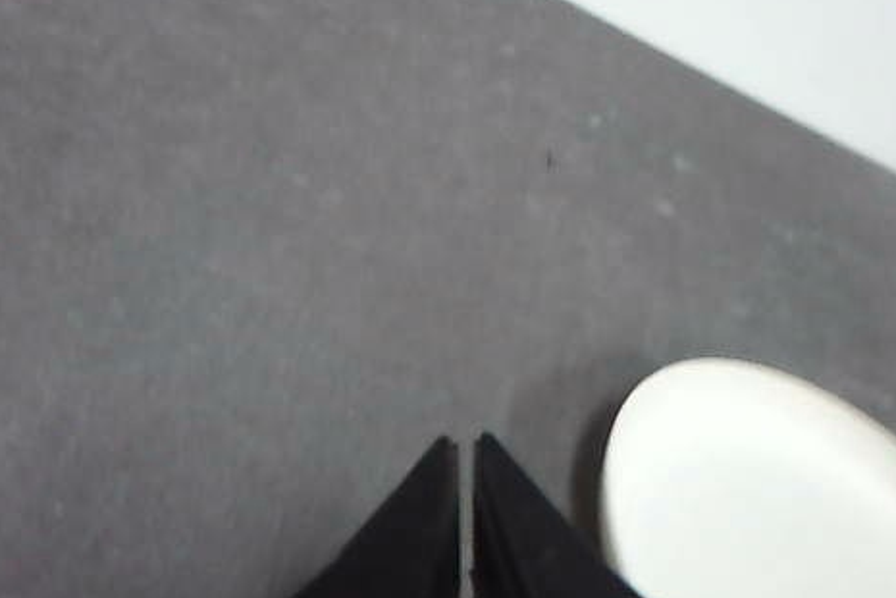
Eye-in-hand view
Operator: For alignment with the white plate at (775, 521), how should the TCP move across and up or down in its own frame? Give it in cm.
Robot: right by 11.8 cm; down by 14.5 cm
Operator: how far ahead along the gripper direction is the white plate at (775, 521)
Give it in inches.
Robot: roughly 6.9 in
